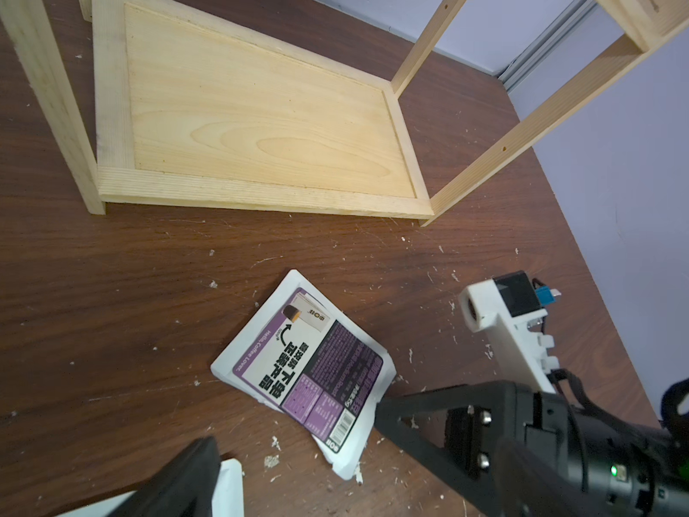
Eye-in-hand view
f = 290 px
### Now find how far the spot at (89, 291) is from the spot at (272, 361). (in mm) Tell me briefly.
Roughly 119 mm.

### What distance separates the spot at (89, 291) from the camera? (in mm) Answer in a sentence.
The spot at (89, 291) sits about 180 mm away.

### What depth would a depth sensor at the camera report for the spot at (385, 341)? (in mm) Tell me briefly.
265 mm from the camera.

### Which is farther from the spot the photo was taken from, the spot at (597, 315) or the spot at (401, 257)? Answer in a sentence.
The spot at (597, 315) is further.

### Figure out whether the spot at (272, 361) or the spot at (429, 100) is nearer the camera. Answer in a sentence.
The spot at (272, 361) is the nearer one.

### Along the viewing direction, how far away is the spot at (402, 21)? (in mm) Answer in a sentence.
The camera is 489 mm from the spot at (402, 21).

